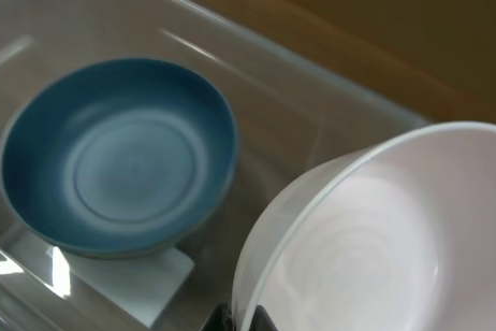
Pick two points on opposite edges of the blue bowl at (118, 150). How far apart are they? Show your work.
True size ≈ 19.4 cm
Edges: (31, 227), (212, 85)
Size in the image = √((212 - 31)² + (227 - 85)²) = 230 px
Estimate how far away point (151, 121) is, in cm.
36.4
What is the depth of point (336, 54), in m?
0.483
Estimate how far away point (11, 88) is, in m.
0.407
